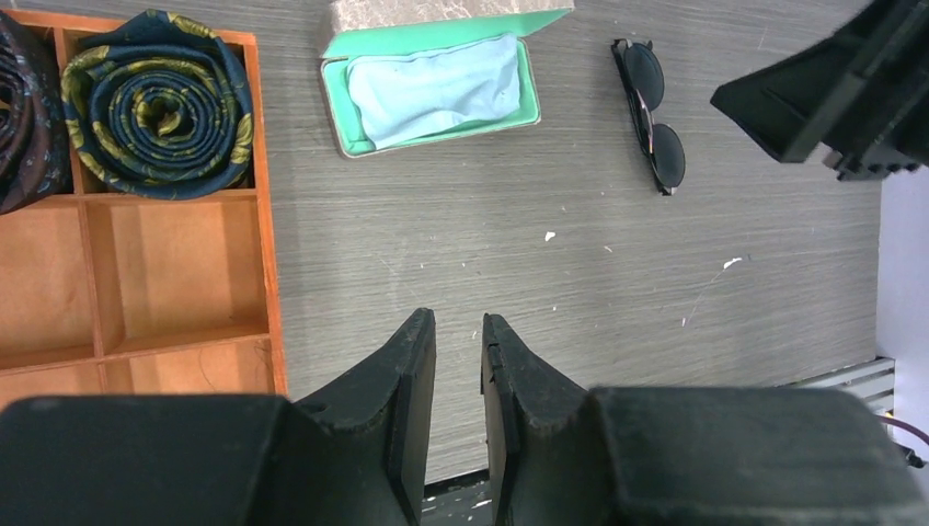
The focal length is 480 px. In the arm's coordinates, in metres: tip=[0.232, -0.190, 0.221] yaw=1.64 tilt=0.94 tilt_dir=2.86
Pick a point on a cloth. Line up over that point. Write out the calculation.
Cloth: at (424, 92)
Spot straight below the gripper: (336, 287)
Error right in the image ≈ 0.060 m
Error up in the image ≈ 0.141 m
Image right, in the arm's axes = (cos(yaw), sin(yaw)) = (cos(1.64), sin(1.64)) = (-0.069, 0.998)
Image up, in the arm's axes = (-sin(yaw), cos(yaw)) = (-0.998, -0.069)
Move = error right * image right + error up * image up = 0.060 * (-0.069, 0.998) + 0.141 * (-0.998, -0.069) = (-0.145, 0.050) m
Target = tip + move = (0.232, -0.190) + (-0.145, 0.050) = (0.087, -0.140) m
Length of the move = sqrt((-0.145)^2 + 0.050^2) = 0.153 m
Lined up already (within 0.02 m)? 0.153 >= 0.02, so no
